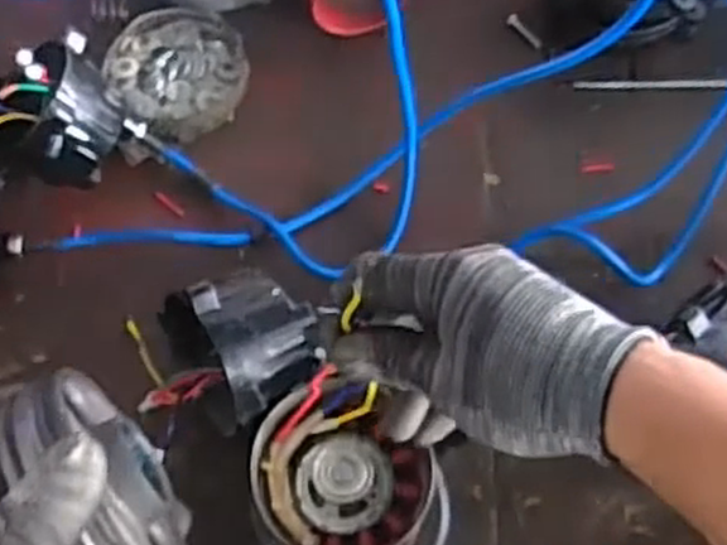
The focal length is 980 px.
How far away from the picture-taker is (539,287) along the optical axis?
409 mm

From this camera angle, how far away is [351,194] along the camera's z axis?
709 mm

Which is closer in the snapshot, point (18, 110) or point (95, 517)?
point (95, 517)

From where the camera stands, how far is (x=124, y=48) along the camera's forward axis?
0.753 m

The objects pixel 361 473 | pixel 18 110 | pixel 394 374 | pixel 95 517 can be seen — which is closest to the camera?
pixel 95 517

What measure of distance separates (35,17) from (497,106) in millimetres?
376

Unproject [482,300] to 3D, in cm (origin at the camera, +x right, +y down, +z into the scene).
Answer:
(4.9, 1.1, 40.1)

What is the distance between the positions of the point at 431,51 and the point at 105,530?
22.15 inches

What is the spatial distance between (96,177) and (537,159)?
0.325 metres

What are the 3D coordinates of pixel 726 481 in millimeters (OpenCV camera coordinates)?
(128, 73, 350)

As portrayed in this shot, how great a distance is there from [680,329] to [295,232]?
0.265 m

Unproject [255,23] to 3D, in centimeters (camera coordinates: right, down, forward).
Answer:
(-8.8, -20.4, 79.2)

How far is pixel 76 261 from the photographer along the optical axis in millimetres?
691

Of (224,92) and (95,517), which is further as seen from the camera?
(224,92)

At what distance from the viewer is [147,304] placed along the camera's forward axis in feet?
2.231

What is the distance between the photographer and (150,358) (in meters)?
0.655

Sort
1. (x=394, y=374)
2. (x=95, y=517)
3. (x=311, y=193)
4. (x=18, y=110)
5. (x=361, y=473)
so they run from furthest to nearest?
(x=311, y=193)
(x=18, y=110)
(x=361, y=473)
(x=394, y=374)
(x=95, y=517)

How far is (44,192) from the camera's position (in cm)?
71.0

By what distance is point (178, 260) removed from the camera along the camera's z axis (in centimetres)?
69.1

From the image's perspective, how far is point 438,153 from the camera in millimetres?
742

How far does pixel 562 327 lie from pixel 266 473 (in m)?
0.203

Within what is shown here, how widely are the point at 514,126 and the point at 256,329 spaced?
0.941ft

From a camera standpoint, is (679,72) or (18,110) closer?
(18,110)
